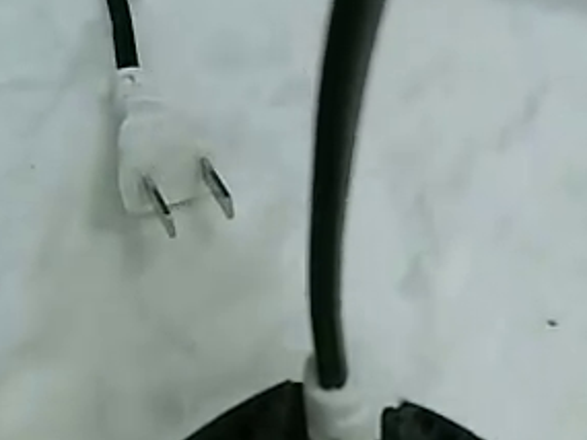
Q: Can you tell how far the loose plug located at [161, 175] is from the camera? I need it in cm. Roughly is fine. Say it as you would aloud.
A: Twenty-one centimetres.
Q: What's the z-distance of point [186, 200] from the camera? I need it in cm. Roughly is fine. Say it as you would aloud.
A: Twenty-two centimetres.
Q: what is distance between the loose plug located at [161, 175] and point [546, 260]
I need it in cm. Roughly is fine. Say it as you would aloud.
A: Nine centimetres.
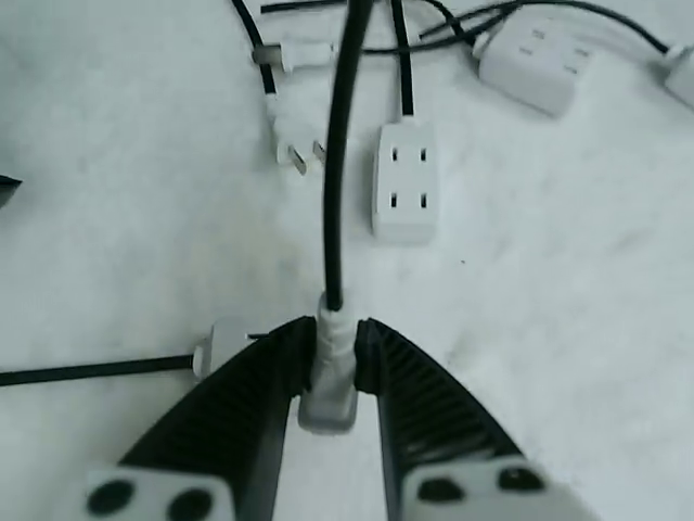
Q: Can you tell how far the four-slot block located at [405, 178] is from the camera? I need it in cm. Roughly is fine. Say it as you would aloud.
A: Twenty-one centimetres.
Q: What's the z-distance of point [498, 61] from the camera? I need it in cm. Roughly is fine. Say it as you would aloud.
A: Twenty-four centimetres.
Q: what is distance between the four-slot block located at [405, 178] and point [527, 161]
I need it in cm. Roughly is fine. Say it as you would aloud.
A: Six centimetres.
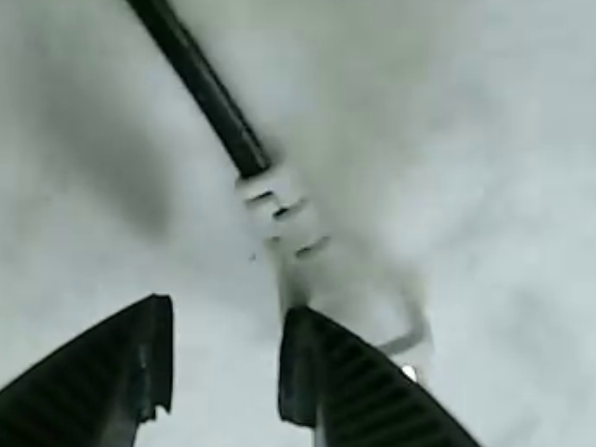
Q: Can you tell how far point [467, 123] is from the camera? I need it in cm. Roughly is fine. Say it as you would aloud.
A: Twelve centimetres.
Q: What's the z-distance of the white plug located at [292, 225] from the camera? I need it in cm. Roughly is fine. Say it as you would aloud.
A: Thirteen centimetres.
Q: what is distance between the white plug located at [292, 225] and point [467, 123]
I need it in cm. Roughly is fine. Say it as you would aloud.
A: Three centimetres.
